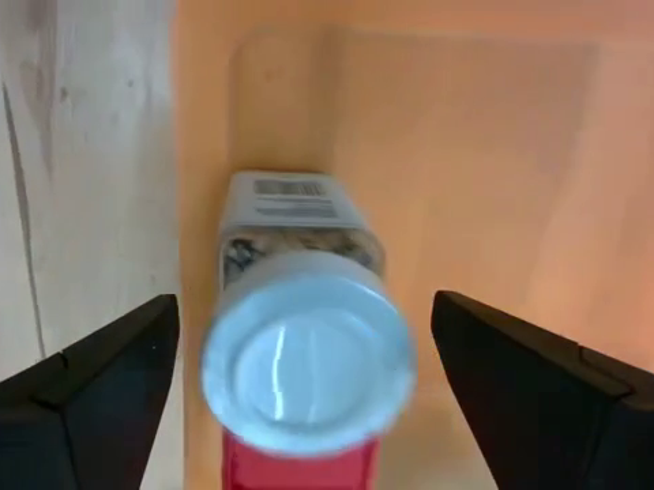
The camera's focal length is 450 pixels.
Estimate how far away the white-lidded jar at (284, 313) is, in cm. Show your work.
Real span ≈ 3.8 cm
Edge pixels: (217, 307), (406, 324)
Span in pixels = √((406 − 217)² + (324 − 307)²) = 190 px
Distance from the camera = focal length × real span ÷ span in pixels = 450 × 3.8 ÷ 190 = 9.0 cm
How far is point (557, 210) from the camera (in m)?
0.198
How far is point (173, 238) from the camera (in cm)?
19.6
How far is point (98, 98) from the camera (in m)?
0.174
